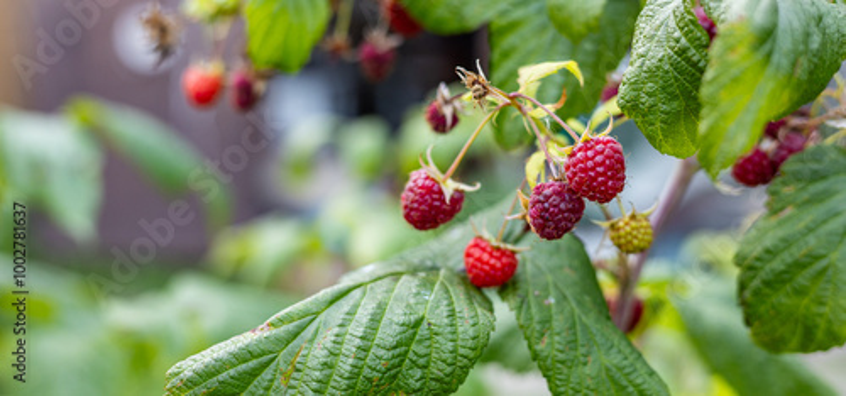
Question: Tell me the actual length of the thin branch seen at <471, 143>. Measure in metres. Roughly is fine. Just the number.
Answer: 0.03

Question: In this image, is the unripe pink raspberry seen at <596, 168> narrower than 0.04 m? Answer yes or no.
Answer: Yes.

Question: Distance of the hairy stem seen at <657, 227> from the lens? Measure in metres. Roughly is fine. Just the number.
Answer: 0.39

